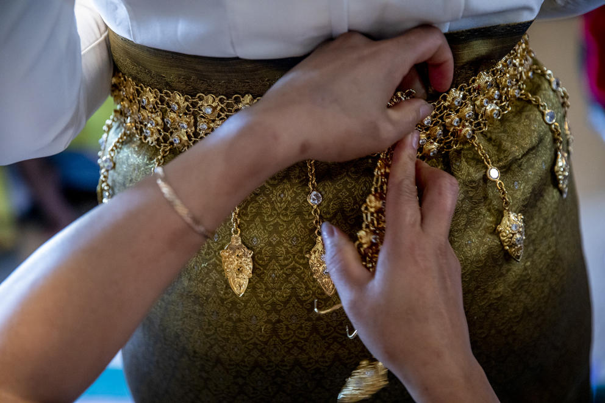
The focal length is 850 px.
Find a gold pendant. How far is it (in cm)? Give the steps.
Location: (237, 264)
Edge pixels: (234, 235), (240, 296)
Span in pixels = √((240 − 234)² + (296 − 235)²) = 61 px
Actual span ≈ 4.3 cm
Depth = focal length × actual span ÷ span in pixels = 850 × 4.3 ÷ 61 = 59.9 cm
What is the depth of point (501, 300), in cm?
62.4
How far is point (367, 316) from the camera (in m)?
0.53
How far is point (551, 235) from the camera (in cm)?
64.5
